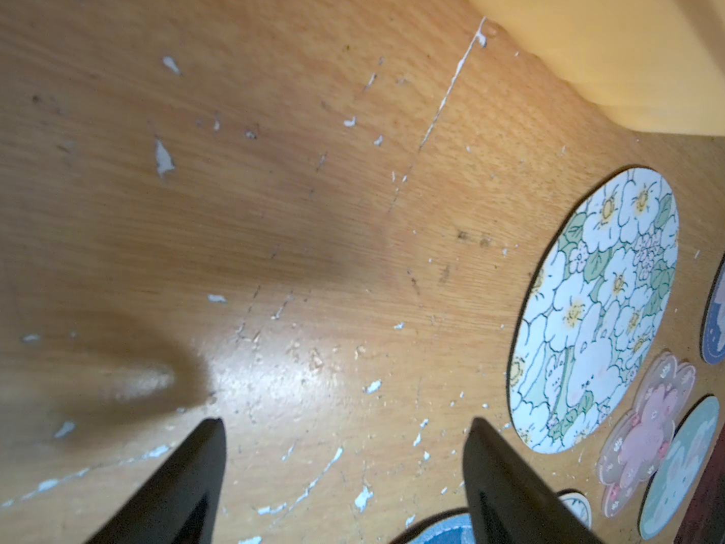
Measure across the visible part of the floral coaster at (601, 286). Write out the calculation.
Real size ≈ 17.8 cm
Edges: (531, 448), (655, 172)
Size in pixels = √((655 - 531)² + (448 - 172)²) = 303 px
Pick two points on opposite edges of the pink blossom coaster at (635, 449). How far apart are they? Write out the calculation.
Real size ≈ 14.8 cm
Edges: (603, 504), (686, 362)
Size in pixels = √((686 - 603)² + (504 - 362)²) = 164 px
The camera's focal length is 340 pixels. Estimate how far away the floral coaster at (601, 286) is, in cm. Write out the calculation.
Distance = focal length × real size / size in pixels = 340 × 17.8 / 303 = 20.0 cm
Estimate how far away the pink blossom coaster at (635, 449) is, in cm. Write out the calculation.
Distance = focal length × real size / size in pixels = 340 × 14.8 / 164 = 30.7 cm
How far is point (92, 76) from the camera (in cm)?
7.6
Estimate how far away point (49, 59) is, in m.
0.07
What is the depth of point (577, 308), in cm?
20.6
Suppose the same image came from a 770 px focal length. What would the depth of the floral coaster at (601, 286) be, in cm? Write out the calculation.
Distance = focal length × real size / size in pixels = 770 × 17.8 / 303 = 45.2 cm
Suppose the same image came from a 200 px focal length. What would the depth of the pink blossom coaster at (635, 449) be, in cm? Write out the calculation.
Distance = focal length × real size / size in pixels = 200 × 14.8 / 164 = 18.0 cm
